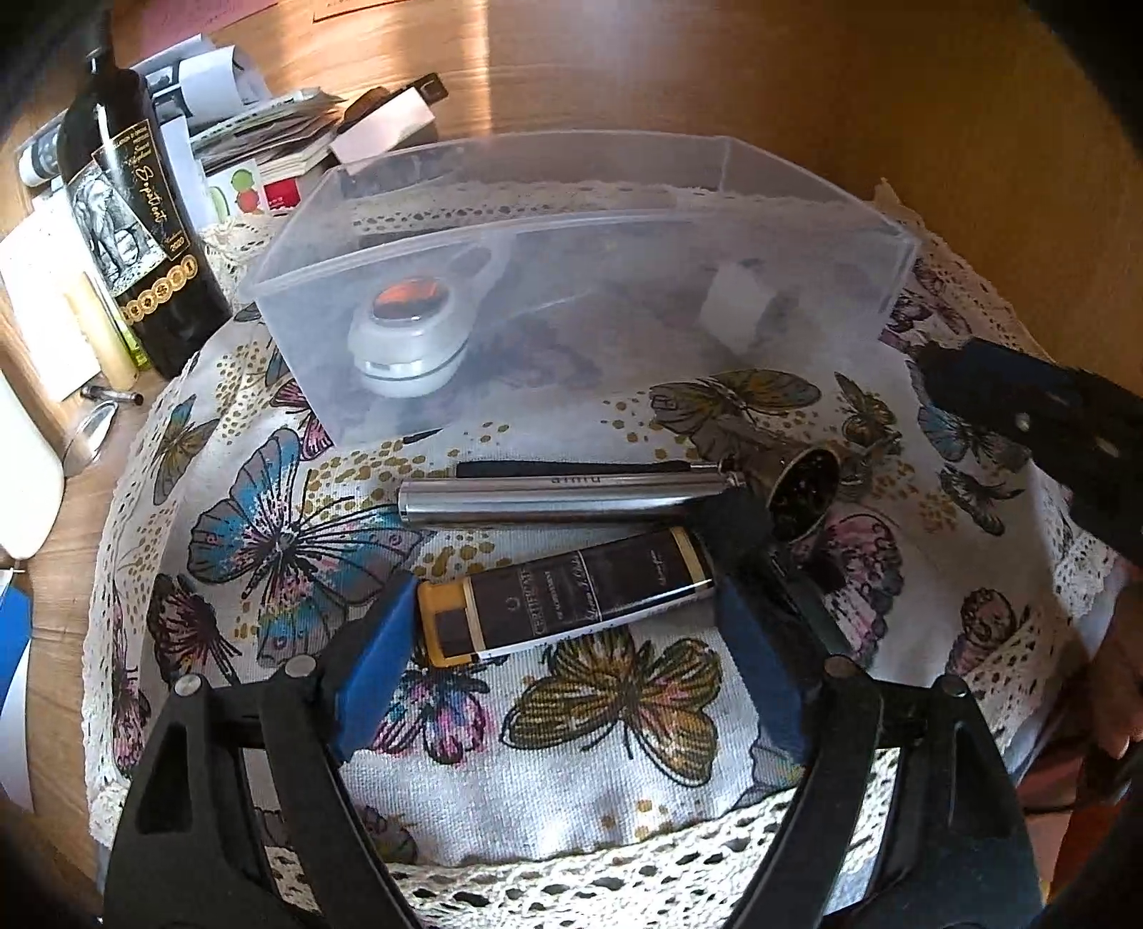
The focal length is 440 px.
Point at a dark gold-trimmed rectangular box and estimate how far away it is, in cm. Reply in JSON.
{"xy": [572, 601], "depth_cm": 10.5}
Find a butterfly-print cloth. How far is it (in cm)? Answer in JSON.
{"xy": [615, 715], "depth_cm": 9.5}
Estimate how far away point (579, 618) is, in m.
0.103
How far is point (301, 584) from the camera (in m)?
0.112
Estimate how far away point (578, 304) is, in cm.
12.5
